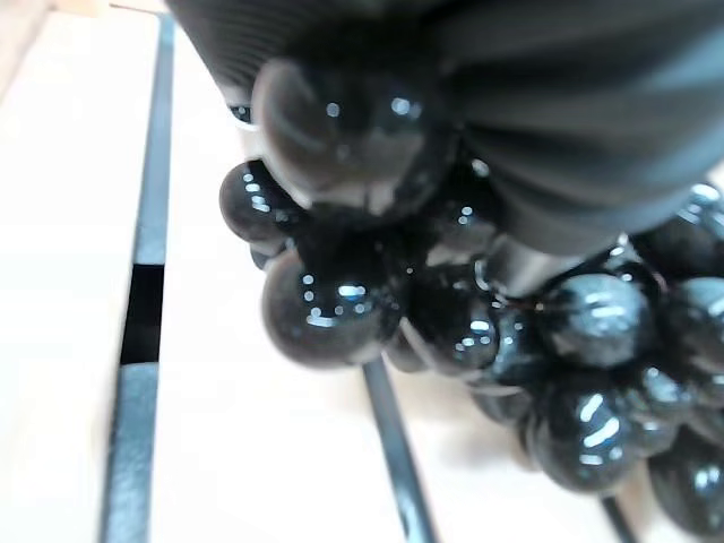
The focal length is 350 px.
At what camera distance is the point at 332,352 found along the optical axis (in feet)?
0.233

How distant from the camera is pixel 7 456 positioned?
0.092 m

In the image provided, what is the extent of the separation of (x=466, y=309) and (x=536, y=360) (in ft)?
0.090

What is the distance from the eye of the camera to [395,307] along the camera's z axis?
75 mm

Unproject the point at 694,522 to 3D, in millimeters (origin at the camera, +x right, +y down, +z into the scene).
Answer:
(95, 68, 103)

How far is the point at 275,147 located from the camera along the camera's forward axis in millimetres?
61

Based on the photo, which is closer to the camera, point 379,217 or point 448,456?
point 379,217

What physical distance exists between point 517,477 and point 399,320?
0.267 ft

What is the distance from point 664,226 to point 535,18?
0.273ft

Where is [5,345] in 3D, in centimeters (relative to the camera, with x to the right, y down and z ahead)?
(-10.8, 1.6, 10.5)

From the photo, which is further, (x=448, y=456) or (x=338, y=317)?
(x=448, y=456)

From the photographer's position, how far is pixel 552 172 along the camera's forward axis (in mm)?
56

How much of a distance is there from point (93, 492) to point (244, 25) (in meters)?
0.116

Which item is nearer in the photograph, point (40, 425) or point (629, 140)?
point (629, 140)

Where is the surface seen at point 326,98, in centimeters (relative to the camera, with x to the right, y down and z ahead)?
(-0.7, -2.9, 5.4)

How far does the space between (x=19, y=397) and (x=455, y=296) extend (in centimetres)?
12.4

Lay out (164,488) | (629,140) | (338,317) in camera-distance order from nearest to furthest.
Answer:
(629,140) → (338,317) → (164,488)

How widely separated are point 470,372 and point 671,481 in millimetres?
81

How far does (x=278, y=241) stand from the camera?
88mm

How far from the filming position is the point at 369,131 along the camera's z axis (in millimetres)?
54

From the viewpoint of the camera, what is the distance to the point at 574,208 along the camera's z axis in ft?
0.195

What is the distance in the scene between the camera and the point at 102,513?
92 millimetres

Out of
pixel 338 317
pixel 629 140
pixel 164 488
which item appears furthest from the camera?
pixel 164 488
